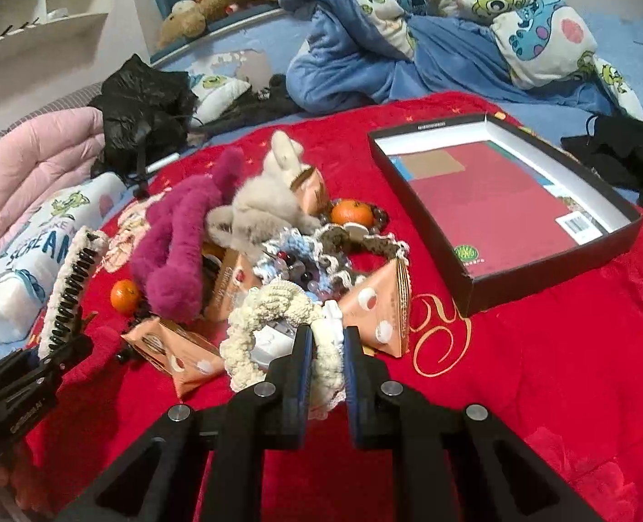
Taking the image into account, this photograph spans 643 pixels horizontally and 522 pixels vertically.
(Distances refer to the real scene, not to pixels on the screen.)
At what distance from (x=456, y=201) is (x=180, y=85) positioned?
130.1 cm

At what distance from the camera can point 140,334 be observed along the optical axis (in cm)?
17.8

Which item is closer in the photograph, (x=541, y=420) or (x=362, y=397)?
(x=362, y=397)

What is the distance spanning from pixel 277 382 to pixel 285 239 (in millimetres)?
136

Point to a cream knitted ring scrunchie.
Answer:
[272,305]

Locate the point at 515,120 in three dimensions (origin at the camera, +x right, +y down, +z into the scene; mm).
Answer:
(379, -277, 403)

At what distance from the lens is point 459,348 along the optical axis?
0.499ft

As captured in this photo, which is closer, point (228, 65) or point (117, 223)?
point (117, 223)

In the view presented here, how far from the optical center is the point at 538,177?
9.68 inches

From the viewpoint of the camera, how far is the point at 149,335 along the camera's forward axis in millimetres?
176

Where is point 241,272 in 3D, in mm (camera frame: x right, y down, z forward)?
(-59, 8, 201)

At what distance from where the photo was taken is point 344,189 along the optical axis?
347mm

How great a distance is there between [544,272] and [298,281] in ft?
0.58

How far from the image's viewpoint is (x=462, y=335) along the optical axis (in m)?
0.16

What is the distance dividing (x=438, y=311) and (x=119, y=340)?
302mm

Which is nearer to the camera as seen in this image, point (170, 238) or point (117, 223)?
point (170, 238)

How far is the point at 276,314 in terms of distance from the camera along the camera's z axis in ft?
0.42

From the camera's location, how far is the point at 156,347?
0.589 ft
